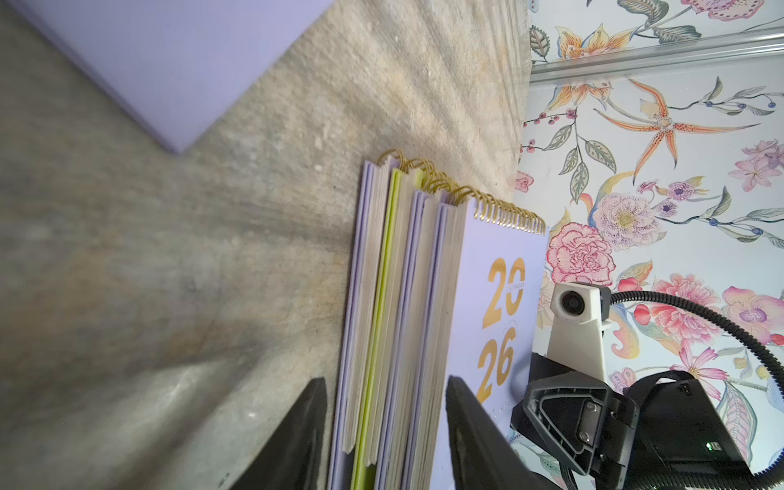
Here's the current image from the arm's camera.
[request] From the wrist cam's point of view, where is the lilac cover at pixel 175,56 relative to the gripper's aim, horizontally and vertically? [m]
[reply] 0.050 meters to the left / 0.095 meters up.
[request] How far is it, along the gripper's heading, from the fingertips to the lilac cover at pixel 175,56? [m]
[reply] Approx. 0.014 meters.
